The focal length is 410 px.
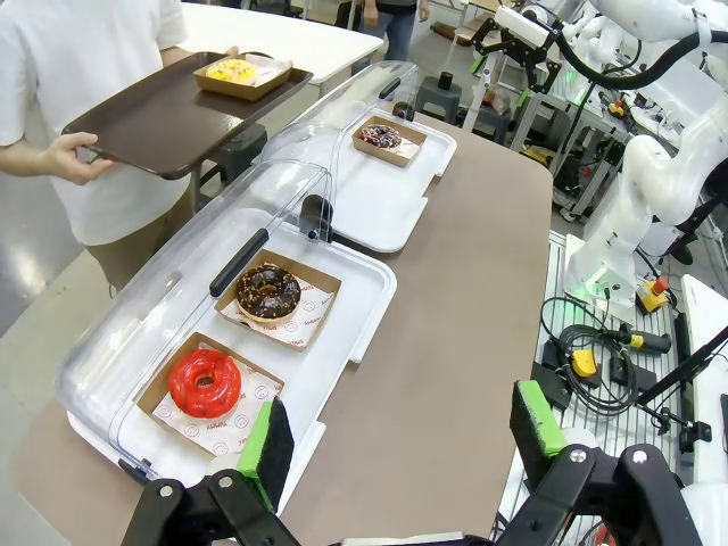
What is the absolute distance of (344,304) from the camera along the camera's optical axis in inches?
24.31

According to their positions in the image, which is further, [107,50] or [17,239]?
[17,239]

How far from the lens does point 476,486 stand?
18.95 inches

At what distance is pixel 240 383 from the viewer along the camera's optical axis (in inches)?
19.24

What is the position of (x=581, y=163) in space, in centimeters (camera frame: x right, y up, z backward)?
(157.6, 82.7, -260.5)

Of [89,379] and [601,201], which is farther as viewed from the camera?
[601,201]

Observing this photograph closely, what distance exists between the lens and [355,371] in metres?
0.560

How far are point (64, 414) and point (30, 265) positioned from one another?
1632 millimetres

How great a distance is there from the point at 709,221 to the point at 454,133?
12.128ft

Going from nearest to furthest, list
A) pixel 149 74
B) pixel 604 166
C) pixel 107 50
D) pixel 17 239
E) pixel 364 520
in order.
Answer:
pixel 364 520
pixel 107 50
pixel 149 74
pixel 17 239
pixel 604 166

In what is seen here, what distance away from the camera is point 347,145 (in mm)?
885

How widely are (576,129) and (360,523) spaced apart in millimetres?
2327

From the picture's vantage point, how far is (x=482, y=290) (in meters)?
0.696

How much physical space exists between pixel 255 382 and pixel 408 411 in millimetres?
208

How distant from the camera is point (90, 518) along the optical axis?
358mm

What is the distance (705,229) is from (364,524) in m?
4.087

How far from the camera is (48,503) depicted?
13.73 inches

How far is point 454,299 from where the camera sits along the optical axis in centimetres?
67.2

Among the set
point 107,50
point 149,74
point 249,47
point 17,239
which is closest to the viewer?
point 107,50

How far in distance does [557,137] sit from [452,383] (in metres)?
2.737

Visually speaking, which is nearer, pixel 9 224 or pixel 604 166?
pixel 9 224

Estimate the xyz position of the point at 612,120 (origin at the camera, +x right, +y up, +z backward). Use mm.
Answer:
(1417, 898, -1923)

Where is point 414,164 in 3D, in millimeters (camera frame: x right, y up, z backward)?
(115, 251, -883)
